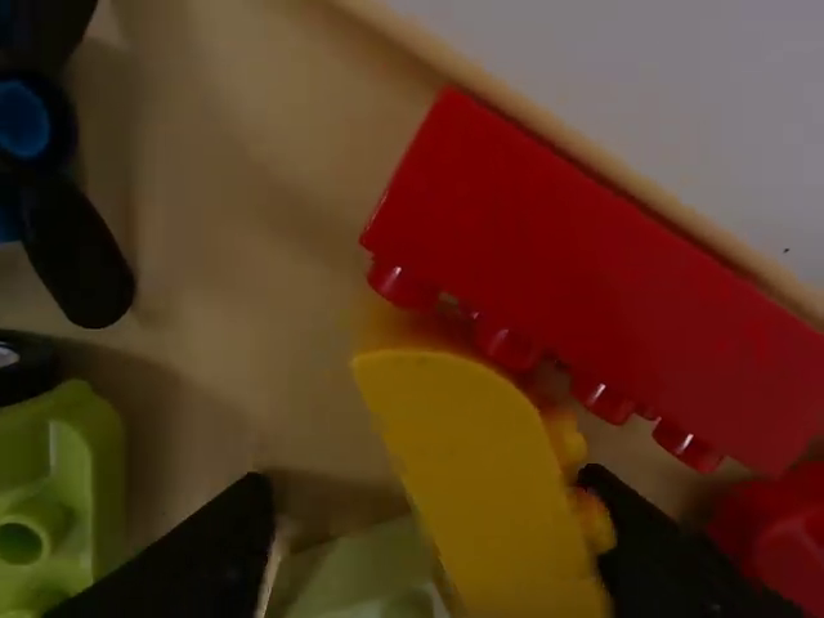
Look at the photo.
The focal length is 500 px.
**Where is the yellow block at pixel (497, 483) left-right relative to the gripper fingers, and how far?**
right: 1.0 cm

